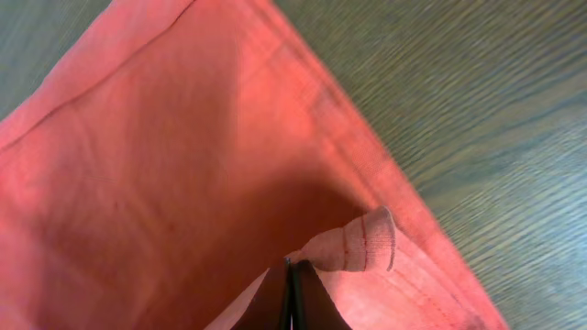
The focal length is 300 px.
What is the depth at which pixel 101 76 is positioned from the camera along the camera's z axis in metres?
0.224

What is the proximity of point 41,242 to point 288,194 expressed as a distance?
23.9cm

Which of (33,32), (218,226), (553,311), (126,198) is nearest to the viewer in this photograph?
(553,311)

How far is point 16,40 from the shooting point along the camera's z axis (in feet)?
0.894

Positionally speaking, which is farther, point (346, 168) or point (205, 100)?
point (205, 100)

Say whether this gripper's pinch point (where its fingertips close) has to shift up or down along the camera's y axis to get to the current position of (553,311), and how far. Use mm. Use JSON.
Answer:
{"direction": "down", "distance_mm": 29}

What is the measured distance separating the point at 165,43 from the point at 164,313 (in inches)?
7.38

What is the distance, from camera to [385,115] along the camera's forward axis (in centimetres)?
15.3

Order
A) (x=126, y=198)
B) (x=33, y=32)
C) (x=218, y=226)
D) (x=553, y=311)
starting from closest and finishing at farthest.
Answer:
(x=553, y=311) < (x=218, y=226) < (x=126, y=198) < (x=33, y=32)

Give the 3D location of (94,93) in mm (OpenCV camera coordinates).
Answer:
(-151, -55, 228)

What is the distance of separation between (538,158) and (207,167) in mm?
174

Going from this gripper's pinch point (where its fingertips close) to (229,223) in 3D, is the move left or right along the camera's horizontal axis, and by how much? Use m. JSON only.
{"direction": "left", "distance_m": 0.038}

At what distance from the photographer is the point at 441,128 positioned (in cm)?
14.4

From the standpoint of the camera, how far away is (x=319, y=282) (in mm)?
74

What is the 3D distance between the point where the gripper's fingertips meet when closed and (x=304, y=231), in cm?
7.3

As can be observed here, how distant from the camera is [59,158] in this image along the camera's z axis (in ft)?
0.806

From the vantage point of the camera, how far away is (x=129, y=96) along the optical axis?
0.217 meters

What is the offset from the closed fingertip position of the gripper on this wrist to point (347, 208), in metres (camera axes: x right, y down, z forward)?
(0.030, -0.011, 0.064)

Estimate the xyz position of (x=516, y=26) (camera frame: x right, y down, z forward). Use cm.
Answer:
(10.2, -6.2, 13.3)

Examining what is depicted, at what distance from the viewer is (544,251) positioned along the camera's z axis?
0.129 metres

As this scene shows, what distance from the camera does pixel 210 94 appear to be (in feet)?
0.627

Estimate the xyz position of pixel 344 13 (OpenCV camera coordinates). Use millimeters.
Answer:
(29, -82, 162)

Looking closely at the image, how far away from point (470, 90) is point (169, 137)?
0.595 feet

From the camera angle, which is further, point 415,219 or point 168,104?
point 168,104

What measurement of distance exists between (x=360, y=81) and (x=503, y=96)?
0.065 metres

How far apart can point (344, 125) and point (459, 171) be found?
0.197 ft

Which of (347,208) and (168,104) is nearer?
(347,208)
